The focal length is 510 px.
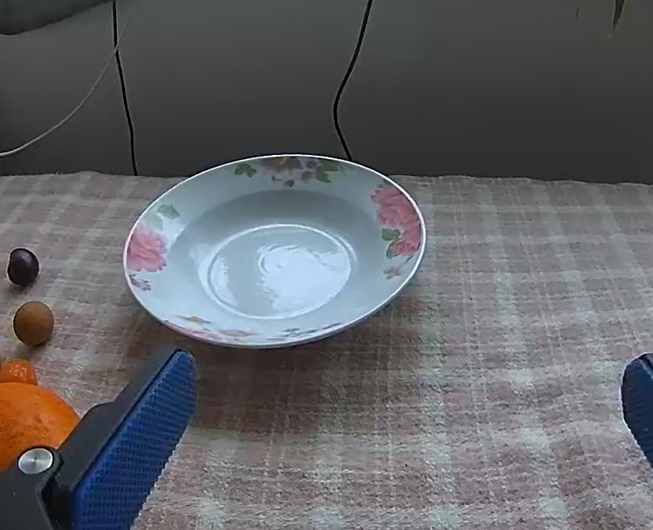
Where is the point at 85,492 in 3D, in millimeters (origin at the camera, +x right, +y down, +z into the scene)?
(-39, 36, 69)

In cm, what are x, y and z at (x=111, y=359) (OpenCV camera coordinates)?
(-12.1, 5.5, 26.8)

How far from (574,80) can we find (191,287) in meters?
0.41

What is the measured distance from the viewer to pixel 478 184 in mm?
390

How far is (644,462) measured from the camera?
19.2 centimetres

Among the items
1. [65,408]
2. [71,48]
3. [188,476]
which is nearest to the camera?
[65,408]

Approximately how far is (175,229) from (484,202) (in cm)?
22.3

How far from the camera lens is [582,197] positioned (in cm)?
37.0

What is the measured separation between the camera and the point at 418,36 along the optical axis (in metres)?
0.45

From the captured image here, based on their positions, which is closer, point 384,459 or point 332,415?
point 384,459

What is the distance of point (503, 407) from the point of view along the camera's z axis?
0.23 meters

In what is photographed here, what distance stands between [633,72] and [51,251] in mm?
564

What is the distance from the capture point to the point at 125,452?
8.3 centimetres

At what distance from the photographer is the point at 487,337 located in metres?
0.27

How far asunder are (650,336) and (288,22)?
40.8 centimetres

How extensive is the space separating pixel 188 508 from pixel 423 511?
98mm

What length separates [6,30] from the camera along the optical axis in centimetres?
48.1

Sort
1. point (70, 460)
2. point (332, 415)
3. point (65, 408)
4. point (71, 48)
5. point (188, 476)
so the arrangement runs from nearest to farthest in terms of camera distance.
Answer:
1. point (70, 460)
2. point (65, 408)
3. point (188, 476)
4. point (332, 415)
5. point (71, 48)

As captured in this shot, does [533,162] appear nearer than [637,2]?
No

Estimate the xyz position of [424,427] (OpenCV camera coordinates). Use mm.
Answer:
(44, 77, 230)

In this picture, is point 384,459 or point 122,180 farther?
point 122,180

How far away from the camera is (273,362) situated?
266mm

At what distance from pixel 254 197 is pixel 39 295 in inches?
6.61
